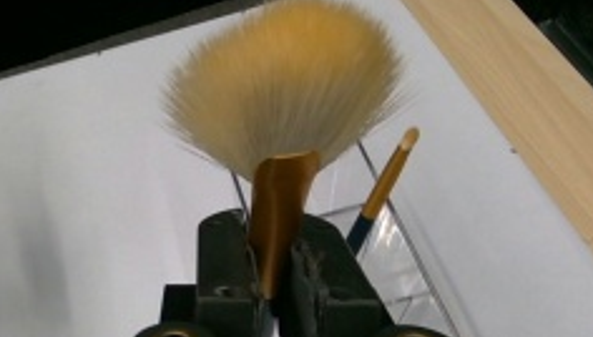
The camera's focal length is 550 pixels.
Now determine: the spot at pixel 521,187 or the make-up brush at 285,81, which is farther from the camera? the spot at pixel 521,187
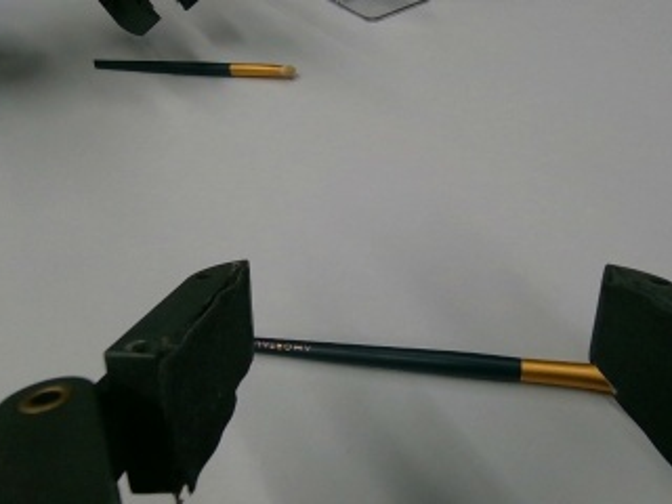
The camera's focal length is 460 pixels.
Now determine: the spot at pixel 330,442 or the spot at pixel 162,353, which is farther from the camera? the spot at pixel 330,442
